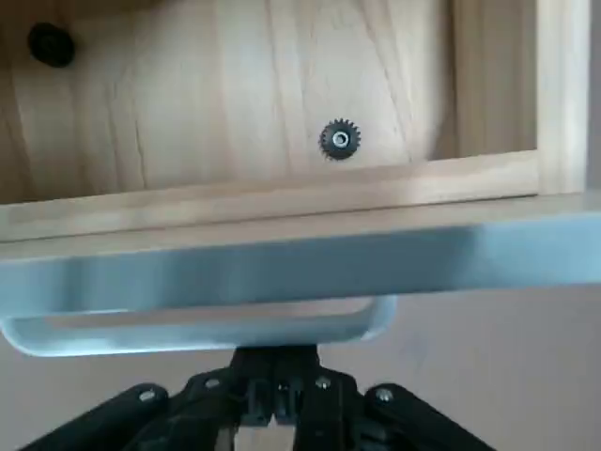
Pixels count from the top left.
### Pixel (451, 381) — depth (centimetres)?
40.1 cm

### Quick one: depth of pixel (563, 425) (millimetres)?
394 mm

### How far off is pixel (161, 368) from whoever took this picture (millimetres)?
438 mm

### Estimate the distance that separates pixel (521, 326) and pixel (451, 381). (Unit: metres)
0.096 m

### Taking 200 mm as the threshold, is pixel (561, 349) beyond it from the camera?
yes

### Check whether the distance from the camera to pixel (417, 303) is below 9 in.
no

